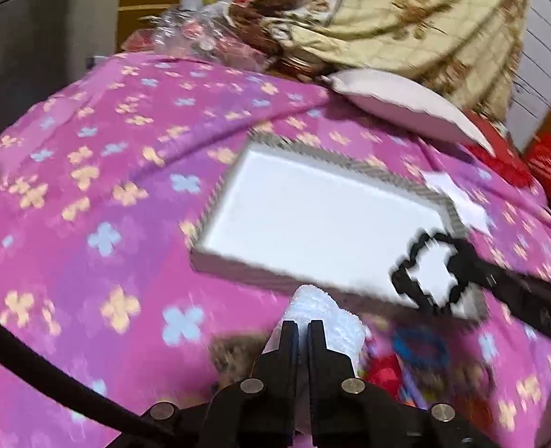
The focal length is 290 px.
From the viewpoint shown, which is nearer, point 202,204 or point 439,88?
point 202,204

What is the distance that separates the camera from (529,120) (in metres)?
0.96

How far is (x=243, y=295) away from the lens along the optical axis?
0.26 meters

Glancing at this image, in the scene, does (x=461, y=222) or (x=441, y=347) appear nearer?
(x=441, y=347)

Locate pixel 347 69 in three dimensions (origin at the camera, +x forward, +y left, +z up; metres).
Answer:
(0.814, -0.217, 0.503)

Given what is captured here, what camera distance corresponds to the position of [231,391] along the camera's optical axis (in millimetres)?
70

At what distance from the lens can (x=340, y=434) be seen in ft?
0.19

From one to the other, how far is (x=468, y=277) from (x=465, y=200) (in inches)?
14.81

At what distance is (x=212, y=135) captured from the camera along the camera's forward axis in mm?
409

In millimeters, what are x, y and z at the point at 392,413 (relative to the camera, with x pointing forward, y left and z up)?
(57, -29, -47)

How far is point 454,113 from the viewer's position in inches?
21.62

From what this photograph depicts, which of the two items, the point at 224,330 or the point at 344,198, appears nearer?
the point at 224,330

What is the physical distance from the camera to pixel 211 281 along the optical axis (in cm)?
26.7

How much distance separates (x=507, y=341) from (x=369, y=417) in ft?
1.23

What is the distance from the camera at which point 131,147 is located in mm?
369

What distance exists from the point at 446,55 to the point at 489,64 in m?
0.24

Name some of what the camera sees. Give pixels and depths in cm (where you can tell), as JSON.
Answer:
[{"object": "red bow", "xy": [386, 371], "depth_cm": 19.8}, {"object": "pink floral cloth", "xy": [83, 201], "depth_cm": 28.6}, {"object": "striped box", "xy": [228, 207], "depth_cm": 33.7}, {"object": "blue bead bracelet", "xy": [422, 345]}, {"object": "white fluffy scrunchie", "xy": [331, 320], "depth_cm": 13.5}]

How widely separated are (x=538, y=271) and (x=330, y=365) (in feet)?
2.02
